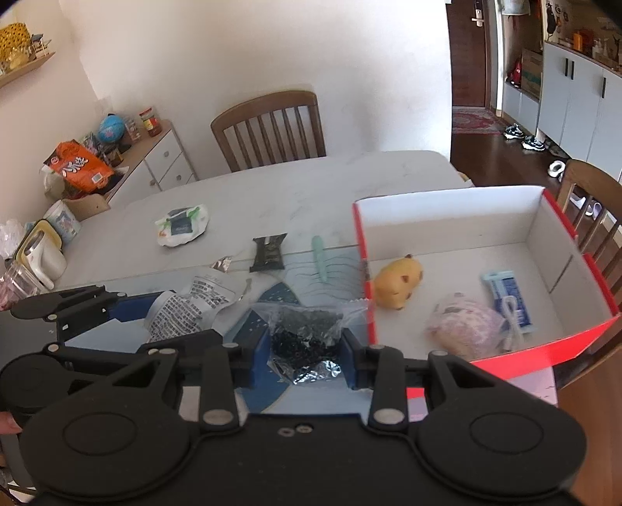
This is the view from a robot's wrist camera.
Give the depth of the spot at pixel (384, 228) relative to the camera. Answer: 35cm, roughly.
Give the depth of the spot at pixel (327, 108) relative to the camera. Answer: 109cm, roughly.
Give the depth of the spot at pixel (103, 343) relative to the camera. Answer: 40cm, roughly.
Give the depth of the spot at pixel (367, 378) relative to the camera. Answer: 10cm, roughly.
Give the depth of the spot at pixel (309, 350) relative to the camera. Answer: 13cm, roughly.
Give the depth of the spot at pixel (184, 216) relative to the camera. Answer: 53cm, roughly.
